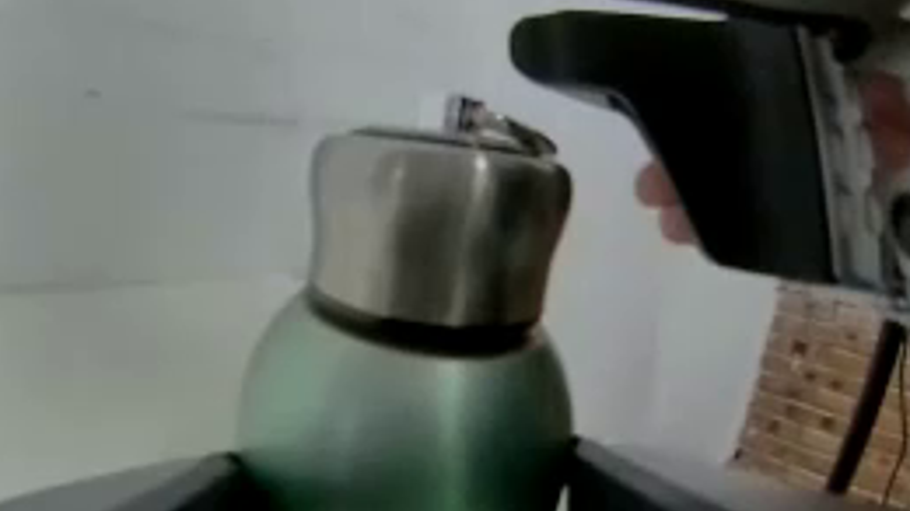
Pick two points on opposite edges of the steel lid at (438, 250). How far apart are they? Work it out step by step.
Real span ≈ 3.7 cm
Edge pixels: (436, 330), (443, 131)
Span in pixels = sqrt((443 - 436)^2 + (330 - 131)^2) = 199 px
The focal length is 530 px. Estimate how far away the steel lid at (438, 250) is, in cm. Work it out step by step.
Distance from the camera = focal length * real span / span in pixels = 530 * 3.7 / 199 = 9.9 cm
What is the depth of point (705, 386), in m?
0.987
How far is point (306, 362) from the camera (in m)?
0.101
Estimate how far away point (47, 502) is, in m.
0.078
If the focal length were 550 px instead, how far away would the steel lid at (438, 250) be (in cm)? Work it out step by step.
Distance from the camera = focal length * real span / span in pixels = 550 * 3.7 / 199 = 10.2 cm
